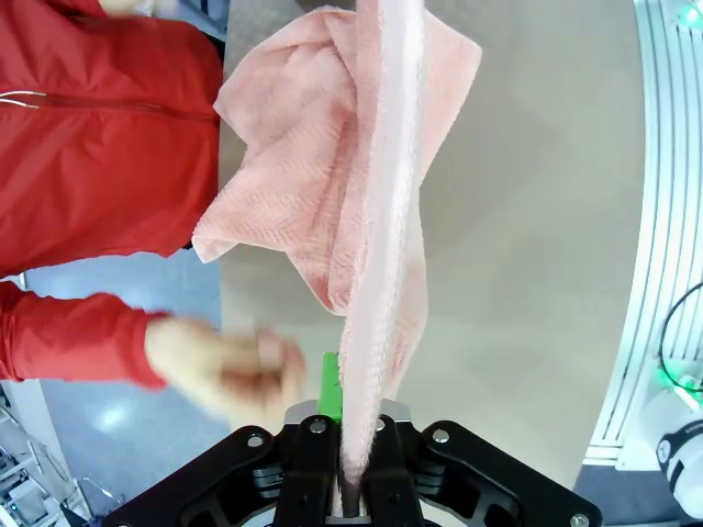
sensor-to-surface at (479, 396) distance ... 518 mm.
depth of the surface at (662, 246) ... 518 mm.
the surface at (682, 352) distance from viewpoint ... 528 mm.
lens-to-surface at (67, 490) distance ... 2728 mm.
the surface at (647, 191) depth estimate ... 512 mm.
